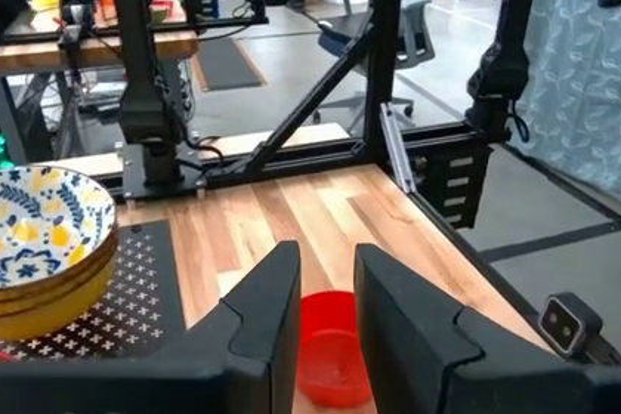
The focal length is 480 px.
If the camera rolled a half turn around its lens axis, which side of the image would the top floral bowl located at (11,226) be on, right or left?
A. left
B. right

B.

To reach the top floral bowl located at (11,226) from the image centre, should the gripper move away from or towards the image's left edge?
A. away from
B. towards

B.

